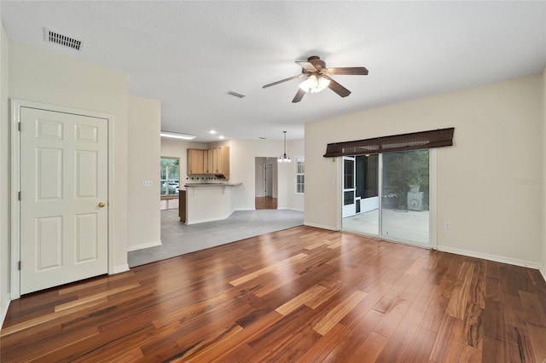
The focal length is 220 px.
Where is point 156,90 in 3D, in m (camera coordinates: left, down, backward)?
(1.98, -1.55, -3.81)

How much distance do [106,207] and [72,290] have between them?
101cm

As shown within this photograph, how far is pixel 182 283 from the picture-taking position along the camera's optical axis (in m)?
2.77

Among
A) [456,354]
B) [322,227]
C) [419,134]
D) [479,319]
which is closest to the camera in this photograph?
[456,354]

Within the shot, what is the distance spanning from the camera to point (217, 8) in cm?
195

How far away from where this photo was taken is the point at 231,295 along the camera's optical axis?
98.6 inches

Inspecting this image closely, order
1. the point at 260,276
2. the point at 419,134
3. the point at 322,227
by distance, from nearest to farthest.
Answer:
the point at 260,276, the point at 419,134, the point at 322,227

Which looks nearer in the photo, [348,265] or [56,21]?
[56,21]

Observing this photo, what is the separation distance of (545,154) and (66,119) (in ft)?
20.1

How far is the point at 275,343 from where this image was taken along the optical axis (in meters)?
1.79

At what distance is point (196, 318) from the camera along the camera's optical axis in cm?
209

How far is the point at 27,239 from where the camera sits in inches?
97.4

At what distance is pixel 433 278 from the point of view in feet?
9.64

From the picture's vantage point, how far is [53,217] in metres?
2.62

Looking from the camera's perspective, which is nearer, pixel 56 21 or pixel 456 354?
pixel 456 354

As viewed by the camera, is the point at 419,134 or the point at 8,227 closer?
the point at 8,227

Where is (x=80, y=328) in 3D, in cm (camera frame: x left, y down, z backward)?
(168, 129, -196)

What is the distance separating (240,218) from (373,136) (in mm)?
4450

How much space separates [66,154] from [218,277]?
2.39 meters

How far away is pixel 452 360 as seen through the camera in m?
1.64

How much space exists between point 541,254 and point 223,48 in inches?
200

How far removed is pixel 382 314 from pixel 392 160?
3271 mm

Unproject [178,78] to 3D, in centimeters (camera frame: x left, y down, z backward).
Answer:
(141, -154, -336)
